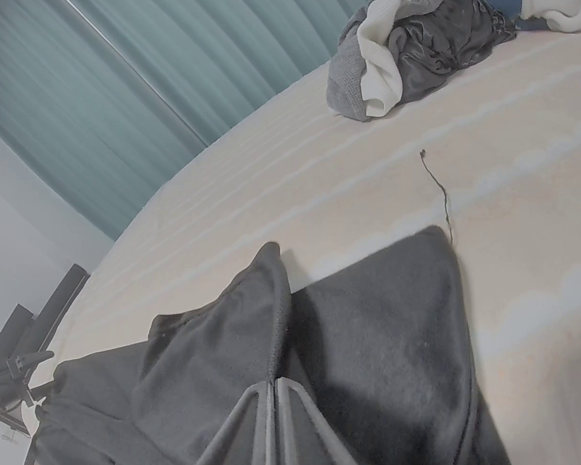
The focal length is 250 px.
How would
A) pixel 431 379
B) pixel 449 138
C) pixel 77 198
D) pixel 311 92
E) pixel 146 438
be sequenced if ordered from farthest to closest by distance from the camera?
pixel 77 198 → pixel 311 92 → pixel 449 138 → pixel 146 438 → pixel 431 379

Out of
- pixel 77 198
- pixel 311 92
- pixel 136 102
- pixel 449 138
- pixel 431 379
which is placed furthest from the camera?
pixel 77 198

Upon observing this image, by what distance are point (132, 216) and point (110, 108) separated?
3.330ft

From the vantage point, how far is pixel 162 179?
1.817m

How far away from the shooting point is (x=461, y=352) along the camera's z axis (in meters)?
0.071

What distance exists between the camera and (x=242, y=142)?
669 mm

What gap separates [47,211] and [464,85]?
2.927 metres

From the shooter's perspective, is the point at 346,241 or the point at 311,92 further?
the point at 311,92

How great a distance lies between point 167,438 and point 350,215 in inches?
7.23

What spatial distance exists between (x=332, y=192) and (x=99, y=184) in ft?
7.865

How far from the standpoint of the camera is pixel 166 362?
143 mm

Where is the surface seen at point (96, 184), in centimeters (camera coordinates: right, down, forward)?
(-171.4, -47.3, 182.2)

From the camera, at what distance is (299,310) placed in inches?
4.99

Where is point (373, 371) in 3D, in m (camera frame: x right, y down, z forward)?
(0.033, 0.052, 0.084)

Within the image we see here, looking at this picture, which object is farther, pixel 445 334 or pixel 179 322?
pixel 179 322

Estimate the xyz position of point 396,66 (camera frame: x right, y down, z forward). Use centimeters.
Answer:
(11.7, -18.0, 23.3)

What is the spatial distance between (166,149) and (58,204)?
1.429 metres

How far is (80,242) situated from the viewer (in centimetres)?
194.3

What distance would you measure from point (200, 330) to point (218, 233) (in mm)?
160

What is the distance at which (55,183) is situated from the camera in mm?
1785

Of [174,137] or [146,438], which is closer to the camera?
[146,438]

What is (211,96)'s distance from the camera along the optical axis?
1437 millimetres

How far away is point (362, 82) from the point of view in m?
0.254
